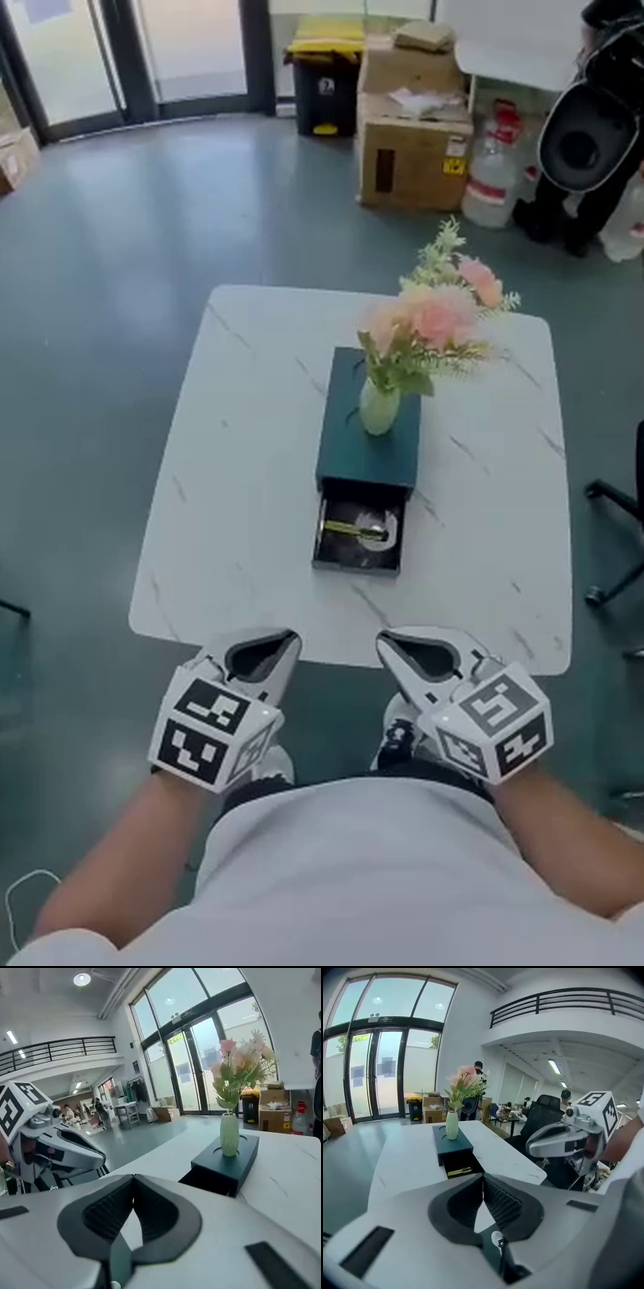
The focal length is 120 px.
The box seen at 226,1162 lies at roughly 1.1 feet from the camera.
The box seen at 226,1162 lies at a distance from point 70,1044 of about 17.1 feet.
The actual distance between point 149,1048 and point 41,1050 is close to 12.6 feet.
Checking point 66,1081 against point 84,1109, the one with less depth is point 66,1081.
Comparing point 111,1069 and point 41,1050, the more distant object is point 111,1069.
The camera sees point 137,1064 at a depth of 12.5 feet.
